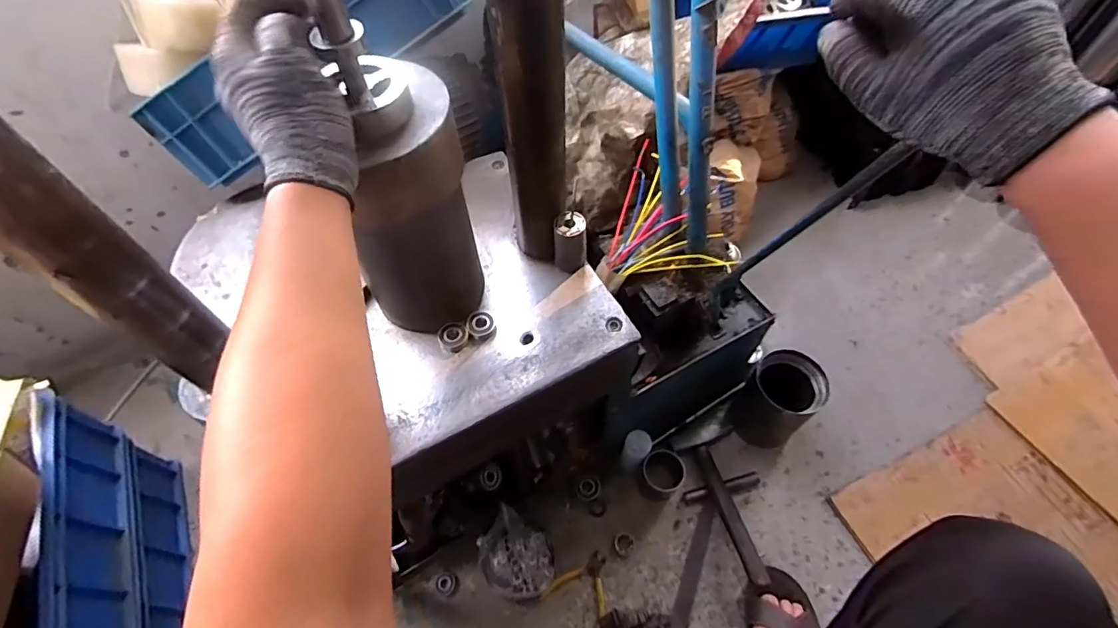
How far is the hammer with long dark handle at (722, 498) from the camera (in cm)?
89.4
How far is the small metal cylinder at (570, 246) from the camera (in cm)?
62.6
